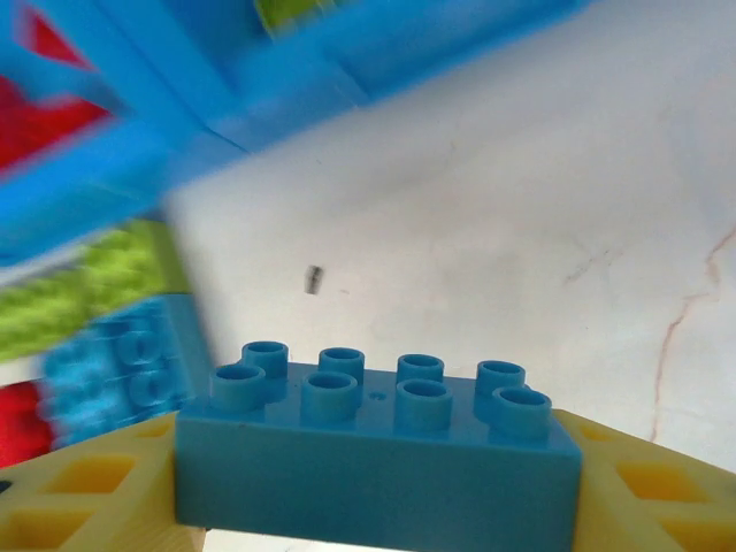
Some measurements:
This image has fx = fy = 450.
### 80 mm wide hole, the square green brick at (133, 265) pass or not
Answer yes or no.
Yes

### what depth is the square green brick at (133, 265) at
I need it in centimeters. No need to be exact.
17

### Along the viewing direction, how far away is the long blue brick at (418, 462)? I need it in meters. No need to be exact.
0.06

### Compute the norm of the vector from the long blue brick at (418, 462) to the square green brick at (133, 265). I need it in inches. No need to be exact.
6

